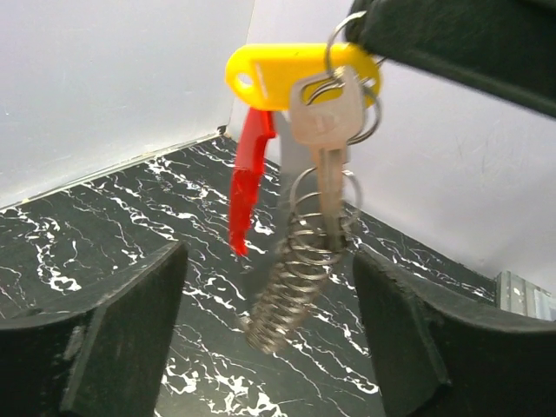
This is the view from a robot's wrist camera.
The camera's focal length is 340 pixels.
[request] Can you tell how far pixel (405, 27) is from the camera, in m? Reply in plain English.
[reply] Looks like 0.079 m.
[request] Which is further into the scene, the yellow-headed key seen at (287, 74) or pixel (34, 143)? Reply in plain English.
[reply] Pixel (34, 143) lies farther out.
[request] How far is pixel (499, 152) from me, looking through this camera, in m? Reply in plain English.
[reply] 0.631 m from the camera.
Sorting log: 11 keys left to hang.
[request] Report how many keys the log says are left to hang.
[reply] The log says 11 keys are left to hang.
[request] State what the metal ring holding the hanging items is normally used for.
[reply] Keeping keys together
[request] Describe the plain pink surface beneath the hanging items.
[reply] The surface isn't plain pink; it is black with white marble-like veins.
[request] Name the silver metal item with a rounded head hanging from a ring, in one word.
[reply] Key
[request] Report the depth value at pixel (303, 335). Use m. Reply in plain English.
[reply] About 0.457 m.
